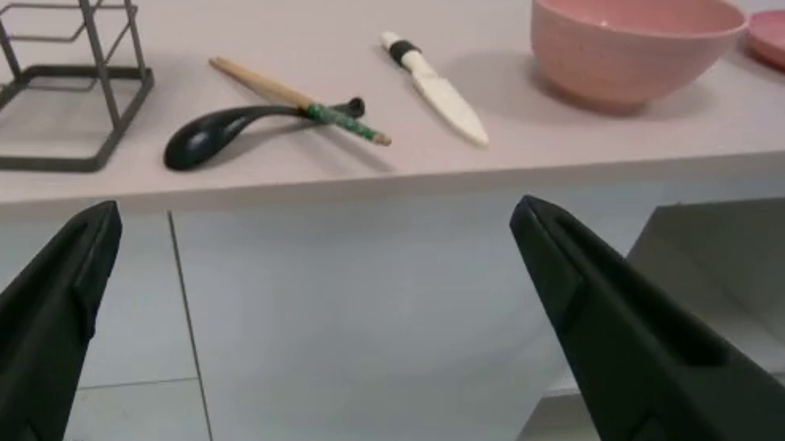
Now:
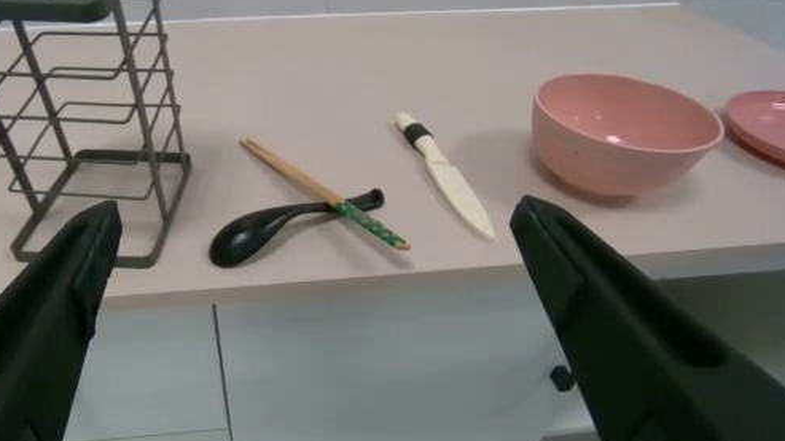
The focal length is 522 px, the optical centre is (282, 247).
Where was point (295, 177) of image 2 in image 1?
[266, 87]
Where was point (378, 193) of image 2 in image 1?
[358, 102]
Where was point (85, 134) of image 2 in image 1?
[35, 52]
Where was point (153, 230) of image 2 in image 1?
[102, 136]
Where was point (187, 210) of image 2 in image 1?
[143, 120]
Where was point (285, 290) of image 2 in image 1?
[249, 194]
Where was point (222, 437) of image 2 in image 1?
[192, 387]
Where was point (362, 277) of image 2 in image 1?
[336, 180]
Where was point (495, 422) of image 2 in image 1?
[493, 375]
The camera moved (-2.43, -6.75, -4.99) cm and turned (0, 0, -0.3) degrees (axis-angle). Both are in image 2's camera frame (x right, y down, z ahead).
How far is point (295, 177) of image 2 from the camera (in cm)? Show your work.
Match in image 1: (266, 87)
Lens distortion: small
Without the rotation = (266, 87) rotated by (0, 0, 0.3) degrees = (267, 87)
Disparity in y = 87 - 177 = -90 px
Pixels from centre = 87 - 247 = -160 px
Depth = (focal length × move down - pixels from centre × move ahead) / disparity = (522 × (-6.75) - (-160) × (-4.99)) / (-90) = (-3523.5 - 798.4) / (-90) = -4321.9 / (-90) = 48.0 cm
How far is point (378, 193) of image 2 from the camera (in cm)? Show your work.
Match in image 1: (358, 102)
Lens distortion: small
Without the rotation = (358, 102) rotated by (0, 0, 0.3) degrees = (359, 102)
Disparity in y = 102 - 193 = -91 px
Pixels from centre = 102 - 247 = -145 px
Depth = (focal length × move down - pixels from centre × move ahead) / disparity = (522 × (-6.75) - (-145) × (-4.99)) / (-91) = (-3523.5 - 723.55) / (-91) = -4247.05 / (-91) = 46.7 cm
